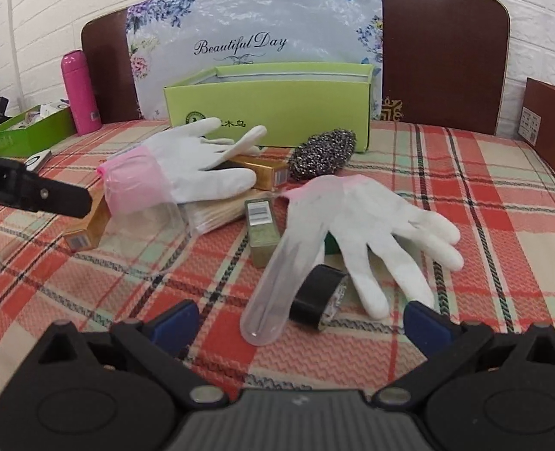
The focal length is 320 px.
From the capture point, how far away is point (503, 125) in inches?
17.34

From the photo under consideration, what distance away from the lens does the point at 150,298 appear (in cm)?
21.5

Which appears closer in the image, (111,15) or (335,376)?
(335,376)

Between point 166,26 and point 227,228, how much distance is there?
18.00 inches

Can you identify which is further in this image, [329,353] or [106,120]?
[106,120]

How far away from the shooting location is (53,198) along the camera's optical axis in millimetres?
143

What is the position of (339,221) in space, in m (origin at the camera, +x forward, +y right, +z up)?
(0.232, 0.046, 0.003)

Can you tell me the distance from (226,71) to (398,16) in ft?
0.998

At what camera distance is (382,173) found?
33.8cm

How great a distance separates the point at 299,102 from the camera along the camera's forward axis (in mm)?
356

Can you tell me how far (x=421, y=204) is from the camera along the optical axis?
288 mm

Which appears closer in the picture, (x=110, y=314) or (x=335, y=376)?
(x=335, y=376)

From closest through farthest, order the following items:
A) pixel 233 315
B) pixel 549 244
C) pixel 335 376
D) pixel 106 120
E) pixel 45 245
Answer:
pixel 335 376 → pixel 233 315 → pixel 549 244 → pixel 45 245 → pixel 106 120

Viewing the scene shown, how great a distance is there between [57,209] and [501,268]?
1.022 ft

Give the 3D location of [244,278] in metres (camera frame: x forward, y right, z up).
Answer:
(0.227, -0.024, -0.038)

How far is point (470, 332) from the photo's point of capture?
7.5 cm

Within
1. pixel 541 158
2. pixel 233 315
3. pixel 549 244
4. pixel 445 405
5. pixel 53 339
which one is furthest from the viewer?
pixel 541 158

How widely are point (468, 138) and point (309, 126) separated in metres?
0.242

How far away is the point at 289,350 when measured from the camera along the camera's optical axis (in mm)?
177

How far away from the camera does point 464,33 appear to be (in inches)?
14.35

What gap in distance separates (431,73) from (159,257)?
1.515ft

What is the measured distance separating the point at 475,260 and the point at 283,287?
155 millimetres

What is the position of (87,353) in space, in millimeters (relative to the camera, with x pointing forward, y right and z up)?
(65, -48, -32)
